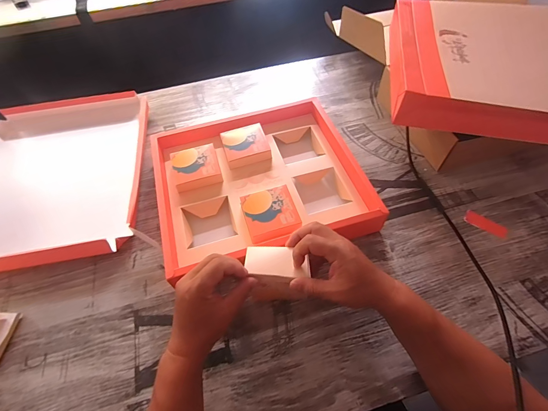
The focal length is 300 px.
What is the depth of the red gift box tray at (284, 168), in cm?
56.9
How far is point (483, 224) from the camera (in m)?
0.527
